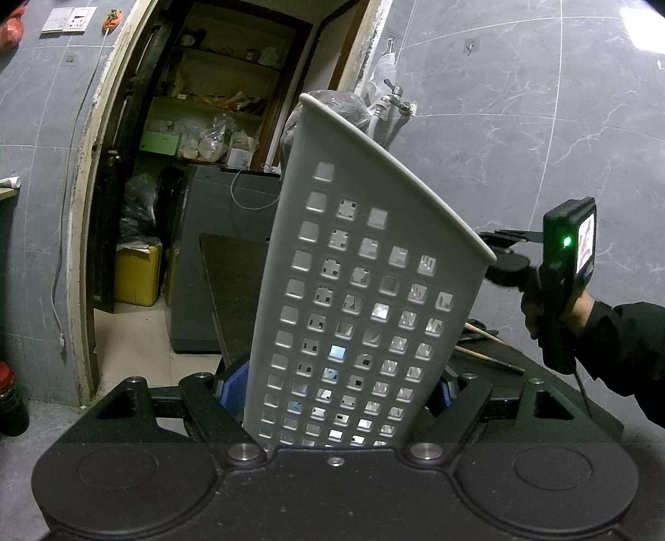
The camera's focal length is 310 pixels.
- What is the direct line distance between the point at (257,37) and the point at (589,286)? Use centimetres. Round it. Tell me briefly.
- Somewhere around 233 cm.
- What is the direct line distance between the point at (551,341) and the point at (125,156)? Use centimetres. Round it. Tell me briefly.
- Somewhere around 172 cm.
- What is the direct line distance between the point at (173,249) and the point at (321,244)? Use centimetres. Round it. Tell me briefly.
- Somewhere around 147 cm.
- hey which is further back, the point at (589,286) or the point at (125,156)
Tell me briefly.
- The point at (125,156) sits farther back.
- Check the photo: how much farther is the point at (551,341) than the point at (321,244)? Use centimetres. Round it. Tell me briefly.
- The point at (551,341) is farther by 17 cm.
